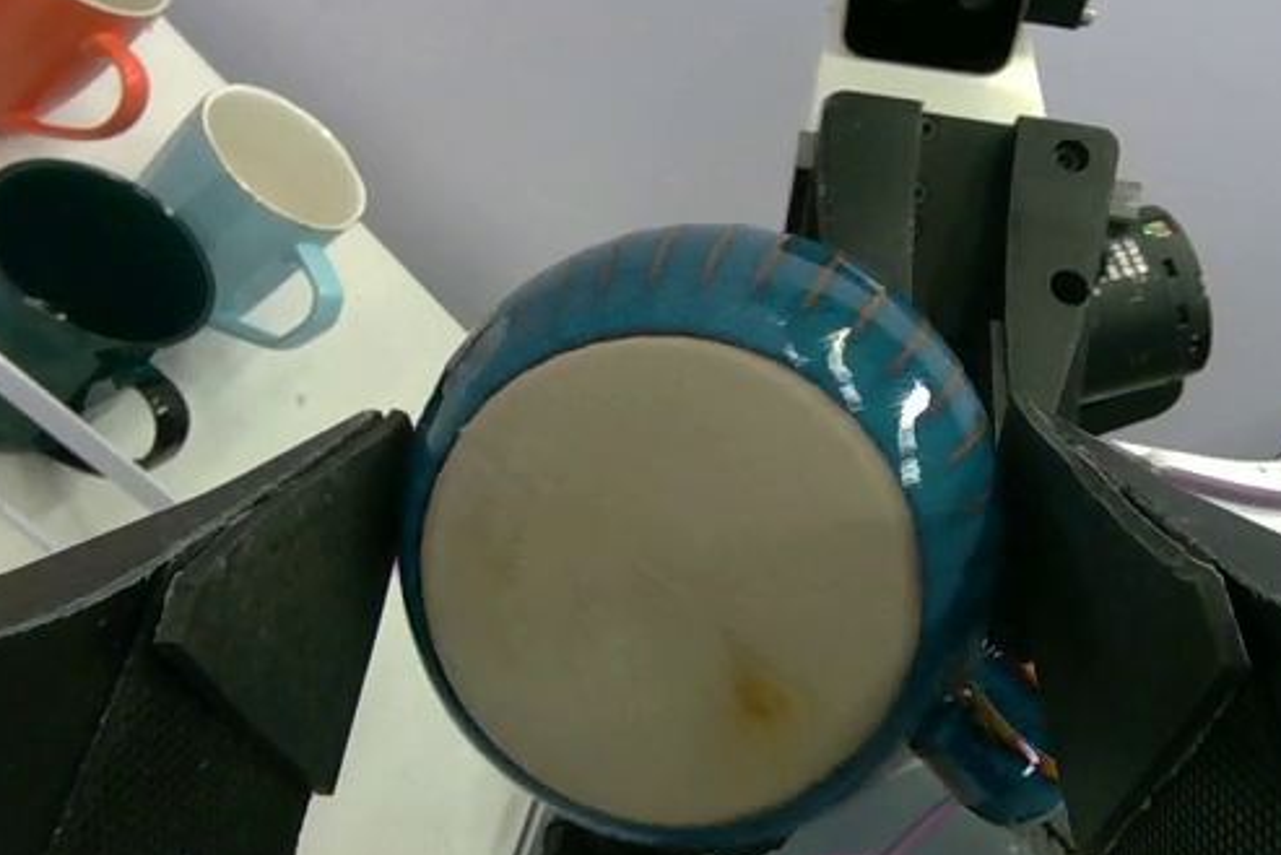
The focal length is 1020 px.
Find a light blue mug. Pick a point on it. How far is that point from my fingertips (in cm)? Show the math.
Where the fingertips would meet: at (695, 482), depth ≈ 14.8 cm
Light blue mug: at (253, 175), depth ≈ 47.4 cm
Forward = object depth - fingertip depth = 47.4 - 14.8 = 32.6 cm
Right of the fingertips ≈ -22.6 cm
Down from the fingertips ≈ -9.0 cm
Straight-line distance = sqrt(forward^2 + right^2 + down^2) = sqrt(32.6^2 + (-22.6)^2 + (-9.0)^2) = 40.7 cm
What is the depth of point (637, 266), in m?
0.132
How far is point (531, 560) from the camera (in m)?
0.123
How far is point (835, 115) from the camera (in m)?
0.216
